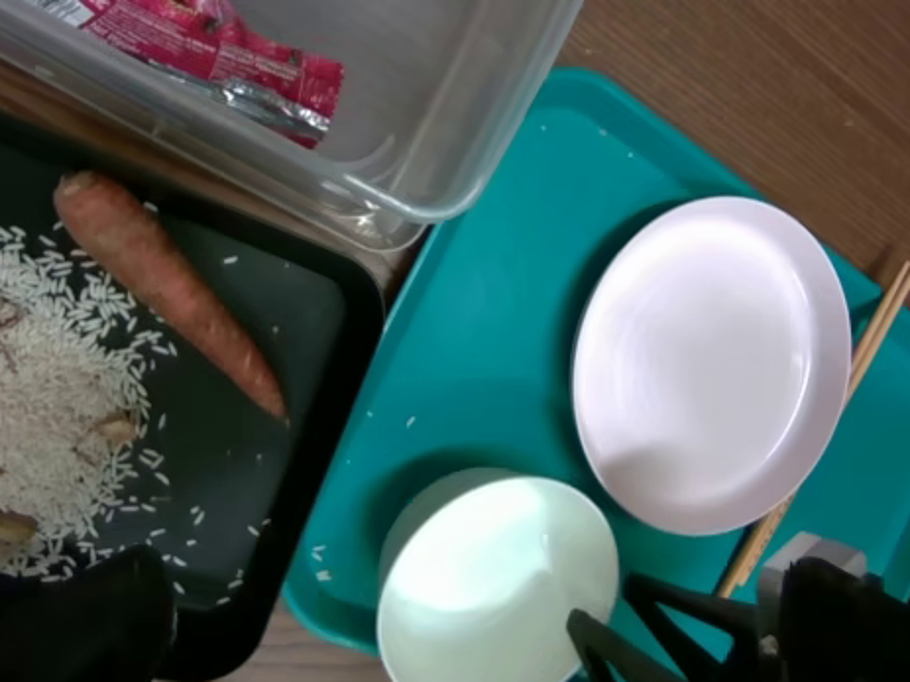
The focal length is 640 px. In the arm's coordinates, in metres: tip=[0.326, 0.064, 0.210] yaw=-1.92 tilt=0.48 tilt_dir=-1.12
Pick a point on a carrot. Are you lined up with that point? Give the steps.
Carrot: pixel (114, 228)
Going straight down, the gripper lands at: (320, 376)
Offset right in the image ~ -0.077 m
Offset up in the image ~ 0.063 m
Image right, in the arm's axes = (cos(yaw), sin(yaw)) = (cos(-1.92), sin(-1.92)) = (-0.342, -0.940)
Image up, in the arm's axes = (-sin(yaw), cos(yaw)) = (0.940, -0.342)
Move = offset right * image right + offset up * image up = -0.077 * (-0.342, -0.940) + 0.063 * (0.940, -0.342) = (0.086, 0.051) m
New position = tip + move = (0.326, 0.064) + (0.086, 0.051) = (0.412, 0.115) m
Length of the move = sqrt(0.086**2 + 0.051**2) = 0.100 m
Lined up (within 0.02 m)? 0.100 >= 0.02, so no
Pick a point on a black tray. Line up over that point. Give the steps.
Black tray: pixel (299, 293)
Going straight down, the gripper lands at: (320, 376)
Offset right in the image ~ -0.008 m
Offset up in the image ~ 0.037 m
Image right, in the arm's axes = (cos(yaw), sin(yaw)) = (cos(-1.92), sin(-1.92)) = (-0.342, -0.940)
Image up, in the arm's axes = (-sin(yaw), cos(yaw)) = (0.940, -0.342)
Move = offset right * image right + offset up * image up = -0.008 * (-0.342, -0.940) + 0.037 * (0.940, -0.342) = (0.038, -0.005) m
New position = tip + move = (0.326, 0.064) + (0.038, -0.005) = (0.364, 0.059) m
Length of the move = sqrt(0.038**2 + (-0.005)**2) = 0.038 m
Already lined up (within 0.02 m)? 0.038 >= 0.02, so no
